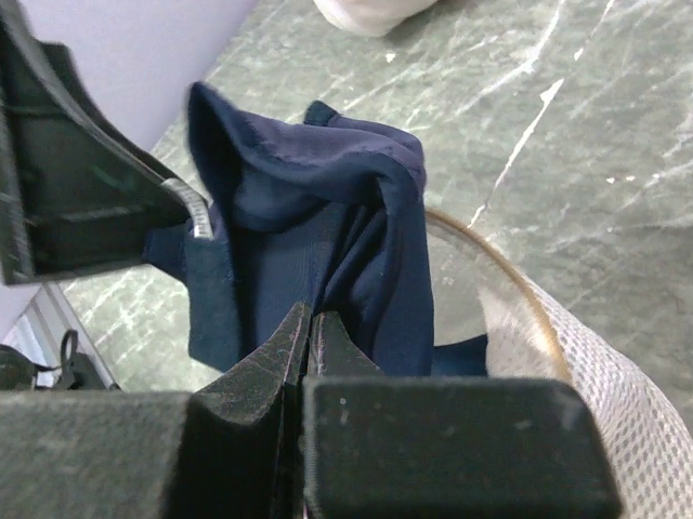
<question>Please tell me the depth of the spot at pixel [450, 264] as seen from the camera. Round it.</question>
<answer>about 34 centimetres</answer>
<question>In terms of distance to the camera, which is greater: the spot at pixel [691, 30] or the spot at pixel [678, 318]?</question>
<answer>the spot at pixel [691, 30]</answer>
<question>What's the camera's distance to the spot at pixel [219, 174]? Round it.</question>
<answer>about 16 centimetres</answer>
<question>Please report how much more distance separates the camera from the spot at pixel [93, 158] than from the spot at pixel [383, 447]. Round it.</question>
<answer>about 14 centimetres</answer>
<question>Tell me the distance between the camera and the spot at pixel [62, 373]. Round it.</question>
<answer>about 51 centimetres</answer>
<question>how far away is the spot at pixel [383, 447] from the spot at pixel [62, 373]
Round it.</question>
<answer>about 59 centimetres</answer>
<question>Distance of the spot at pixel [691, 30] relative to the spot at pixel [219, 174]? Round it.</question>
<answer>about 34 centimetres</answer>
<question>Can you estimate how far the spot at pixel [450, 264] is from the spot at pixel [678, 318]? Round it.</question>
<answer>about 14 centimetres</answer>
